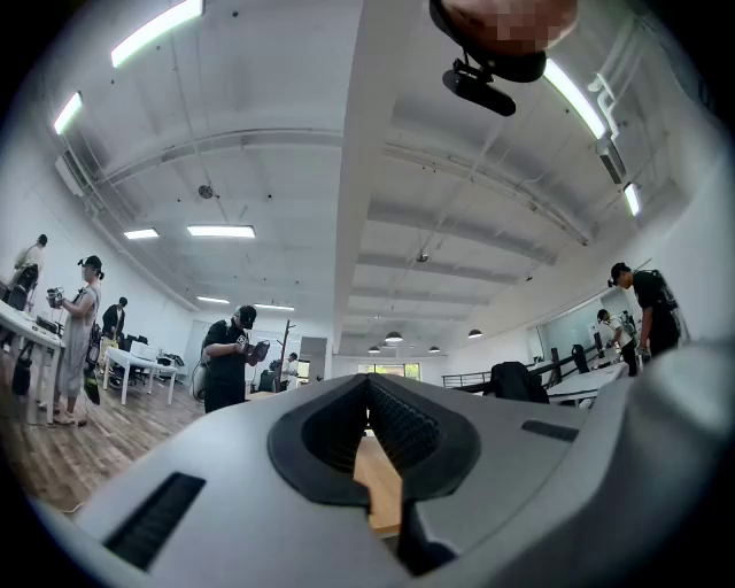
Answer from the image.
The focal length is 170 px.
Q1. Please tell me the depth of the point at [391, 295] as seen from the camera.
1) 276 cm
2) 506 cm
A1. 2) 506 cm

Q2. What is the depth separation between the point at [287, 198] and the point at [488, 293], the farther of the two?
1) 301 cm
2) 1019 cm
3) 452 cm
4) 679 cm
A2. 1) 301 cm

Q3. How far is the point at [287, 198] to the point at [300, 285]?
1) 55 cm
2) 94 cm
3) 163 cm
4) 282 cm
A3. 4) 282 cm

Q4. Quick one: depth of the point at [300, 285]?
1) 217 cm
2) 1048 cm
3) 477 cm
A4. 3) 477 cm

